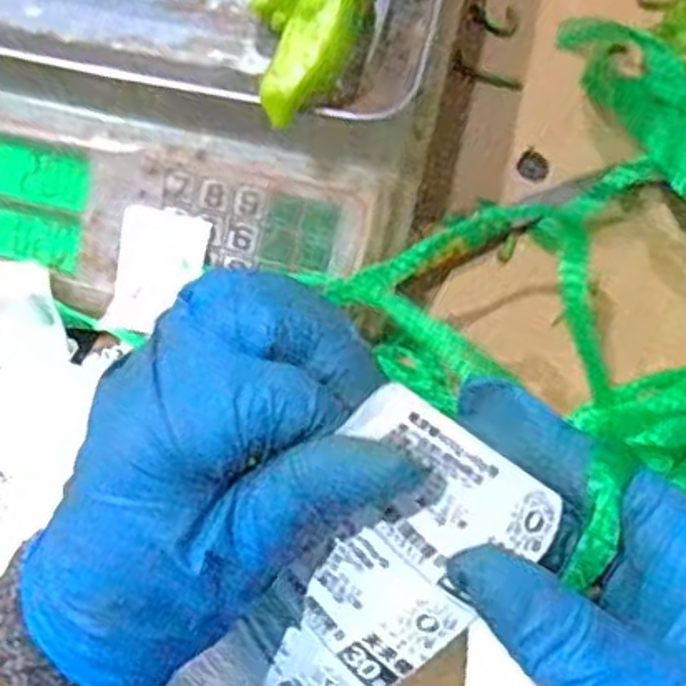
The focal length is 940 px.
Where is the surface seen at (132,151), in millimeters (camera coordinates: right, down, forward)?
(-99, -90, 430)

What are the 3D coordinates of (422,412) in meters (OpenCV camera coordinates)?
(0.019, 0.017, 0.235)

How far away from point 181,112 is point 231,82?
1.09 inches

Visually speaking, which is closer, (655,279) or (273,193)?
(273,193)

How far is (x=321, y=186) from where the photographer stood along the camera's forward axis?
427 mm

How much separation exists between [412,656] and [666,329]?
0.956 ft

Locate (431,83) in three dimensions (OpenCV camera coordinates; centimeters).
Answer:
(4.1, -12.3, 44.7)

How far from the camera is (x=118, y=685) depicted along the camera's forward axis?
25.6 centimetres

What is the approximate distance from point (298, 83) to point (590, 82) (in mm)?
243

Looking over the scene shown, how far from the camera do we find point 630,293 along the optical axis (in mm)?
510

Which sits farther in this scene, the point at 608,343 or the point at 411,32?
the point at 608,343

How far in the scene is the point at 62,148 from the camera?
0.433 m

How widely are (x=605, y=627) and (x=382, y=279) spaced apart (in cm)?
21.0

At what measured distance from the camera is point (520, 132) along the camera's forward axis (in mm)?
543

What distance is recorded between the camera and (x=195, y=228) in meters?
0.440

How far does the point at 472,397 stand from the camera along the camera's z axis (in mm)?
297

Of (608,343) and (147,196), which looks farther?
(608,343)

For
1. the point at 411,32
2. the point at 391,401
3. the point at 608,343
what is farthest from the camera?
the point at 608,343

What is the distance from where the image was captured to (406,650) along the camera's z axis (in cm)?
26.9

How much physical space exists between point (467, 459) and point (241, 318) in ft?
0.221

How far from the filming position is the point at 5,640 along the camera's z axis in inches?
10.10

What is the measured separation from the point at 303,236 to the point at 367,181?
39mm

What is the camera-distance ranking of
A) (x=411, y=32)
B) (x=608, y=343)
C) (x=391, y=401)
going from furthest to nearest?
(x=608, y=343)
(x=411, y=32)
(x=391, y=401)
